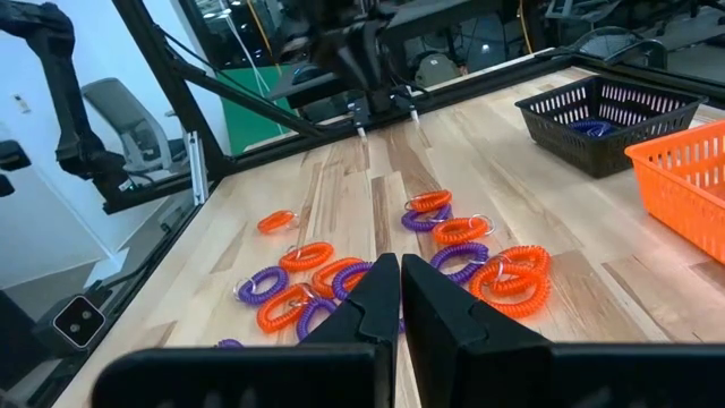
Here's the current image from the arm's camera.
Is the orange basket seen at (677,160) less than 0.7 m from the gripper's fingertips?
yes
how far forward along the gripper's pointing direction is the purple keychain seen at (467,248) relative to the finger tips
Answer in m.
0.199 m
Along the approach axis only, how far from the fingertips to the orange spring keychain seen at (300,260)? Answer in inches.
10.4 in
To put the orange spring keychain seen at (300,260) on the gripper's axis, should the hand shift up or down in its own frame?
down
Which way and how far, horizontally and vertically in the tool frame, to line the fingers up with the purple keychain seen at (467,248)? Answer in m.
right by 0.080 m and down by 0.096 m
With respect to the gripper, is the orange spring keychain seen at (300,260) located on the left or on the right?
left
